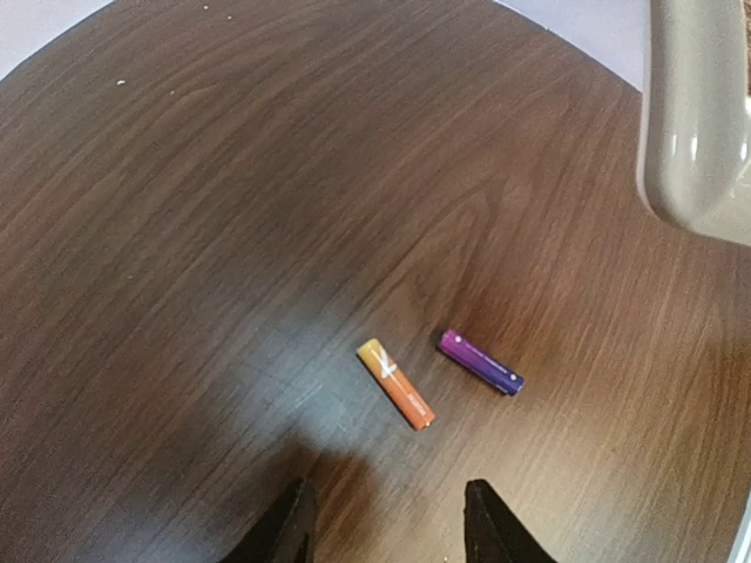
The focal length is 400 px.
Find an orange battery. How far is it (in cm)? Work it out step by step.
Location: (371, 352)
Edge pixels: (364, 343), (428, 426)
Size in pixels = √((428 - 364)² + (426 - 343)²) = 105 px
True size ≈ 4.4 cm
Depth = focal length × true size / size in pixels = 400 × 4.4 / 105 = 16.8 cm
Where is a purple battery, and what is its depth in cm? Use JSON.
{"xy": [452, 345], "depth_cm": 17.2}
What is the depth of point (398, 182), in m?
0.21
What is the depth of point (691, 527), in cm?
15.7
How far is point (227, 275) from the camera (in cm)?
17.8
